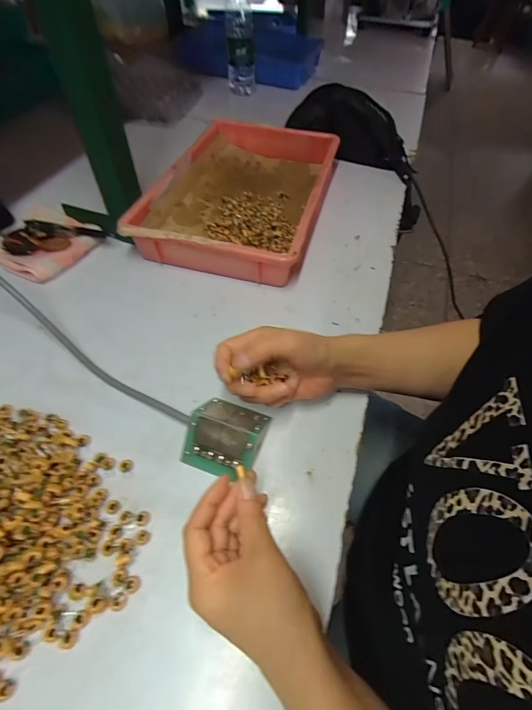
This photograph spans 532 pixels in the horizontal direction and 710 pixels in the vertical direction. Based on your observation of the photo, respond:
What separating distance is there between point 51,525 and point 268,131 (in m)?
0.68

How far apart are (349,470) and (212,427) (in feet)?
0.46

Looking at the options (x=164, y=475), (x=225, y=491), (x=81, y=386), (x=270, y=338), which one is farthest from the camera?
(x=81, y=386)

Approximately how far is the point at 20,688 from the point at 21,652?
0.02m

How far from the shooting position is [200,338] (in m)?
0.45

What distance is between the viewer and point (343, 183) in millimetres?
663

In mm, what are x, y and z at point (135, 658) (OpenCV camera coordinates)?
(-93, 221, 272)

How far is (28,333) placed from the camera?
0.44m

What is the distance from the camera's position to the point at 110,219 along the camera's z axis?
531 millimetres

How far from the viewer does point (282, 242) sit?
52.5 centimetres

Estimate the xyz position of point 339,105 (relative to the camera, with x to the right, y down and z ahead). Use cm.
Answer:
(13.5, -45.3, 61.6)

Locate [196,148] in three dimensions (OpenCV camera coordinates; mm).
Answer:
(-120, -364, 616)

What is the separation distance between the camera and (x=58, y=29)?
0.36 m

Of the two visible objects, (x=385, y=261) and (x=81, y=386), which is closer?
(x=81, y=386)

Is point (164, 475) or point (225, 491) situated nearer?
point (225, 491)

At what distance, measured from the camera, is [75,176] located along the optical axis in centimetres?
61.7

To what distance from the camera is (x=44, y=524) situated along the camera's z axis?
0.31 meters

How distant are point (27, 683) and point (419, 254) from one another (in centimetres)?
177.8

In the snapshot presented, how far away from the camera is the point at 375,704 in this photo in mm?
222

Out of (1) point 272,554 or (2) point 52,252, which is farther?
(2) point 52,252

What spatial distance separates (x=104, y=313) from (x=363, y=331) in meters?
0.33

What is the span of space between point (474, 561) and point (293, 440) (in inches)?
7.36

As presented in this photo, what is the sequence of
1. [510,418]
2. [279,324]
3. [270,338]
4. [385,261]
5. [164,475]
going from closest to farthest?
[510,418]
[270,338]
[164,475]
[279,324]
[385,261]
